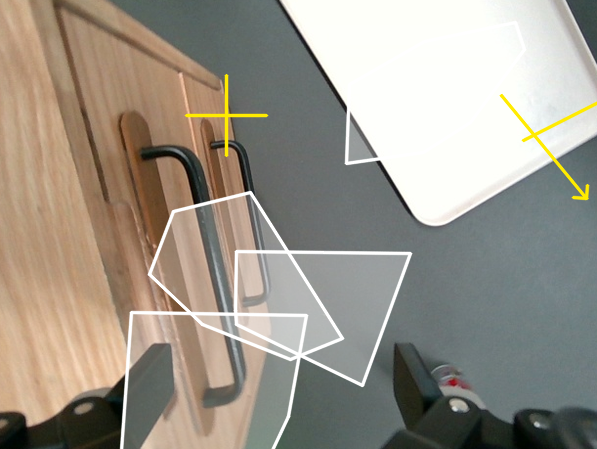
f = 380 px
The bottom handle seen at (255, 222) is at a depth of 36 cm.
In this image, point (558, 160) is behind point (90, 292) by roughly 30 cm.
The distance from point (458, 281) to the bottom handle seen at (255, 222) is 31 cm.
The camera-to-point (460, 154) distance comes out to 48 cm.
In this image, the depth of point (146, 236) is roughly 21 cm.
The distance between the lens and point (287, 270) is 52 cm.
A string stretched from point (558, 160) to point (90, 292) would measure 53 cm.
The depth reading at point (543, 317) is 52 cm.
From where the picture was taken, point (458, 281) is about 51 cm away.
